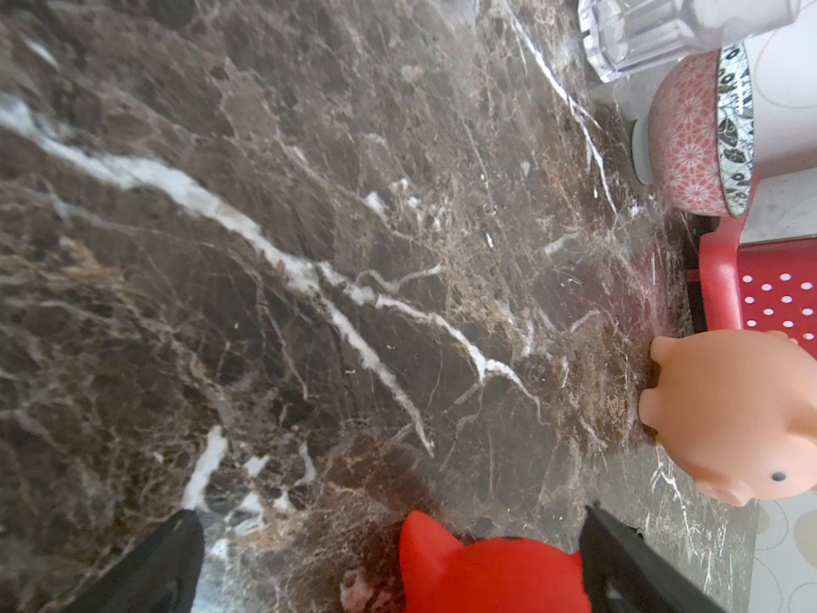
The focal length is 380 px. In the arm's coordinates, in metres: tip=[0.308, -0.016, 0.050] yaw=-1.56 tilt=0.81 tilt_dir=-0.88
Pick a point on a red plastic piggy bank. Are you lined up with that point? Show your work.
Red plastic piggy bank: pixel (497, 598)
Where the gripper would land if it went straight down: (310, 478)
Offset right in the picture ≈ 0.041 m
Offset up in the picture ≈ -0.031 m
Picture right, in the arm's axes = (cos(yaw), sin(yaw)) = (cos(-1.56), sin(-1.56)) = (0.011, -1.000)
Picture up, in the arm's axes = (-sin(yaw), cos(yaw)) = (1.000, 0.011)
Move = offset right × picture right + offset up × picture up = 0.041 × (0.011, -1.000) + (-0.031) × (1.000, 0.011) = (-0.031, -0.041) m
Target = tip + move = (0.308, -0.016) + (-0.031, -0.041) = (0.277, -0.057) m
Distance to move = √((-0.031)² + (-0.041)²) = 0.051 m
Lined up (within 0.02 m)? 0.051 ≥ 0.02, so no
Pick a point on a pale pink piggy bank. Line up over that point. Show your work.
Pale pink piggy bank: pixel (742, 403)
Where the gripper would land if it went straight down: (310, 478)
Offset right in the picture ≈ 0.285 m
Offset up in the picture ≈ -0.003 m
Picture right, in the arm's axes = (cos(yaw), sin(yaw)) = (cos(-1.56), sin(-1.56)) = (0.011, -1.000)
Picture up, in the arm's axes = (-sin(yaw), cos(yaw)) = (1.000, 0.011)
Move = offset right × picture right + offset up × picture up = 0.285 × (0.011, -1.000) + (-0.003) × (1.000, 0.011) = (0.000, -0.285) m
Target = tip + move = (0.308, -0.016) + (0.000, -0.285) = (0.308, -0.301) m
Distance to move = √(0.000² + (-0.285)²) = 0.285 m
Lined up before moving (within 0.02 m)? 0.285 ≥ 0.02, so no
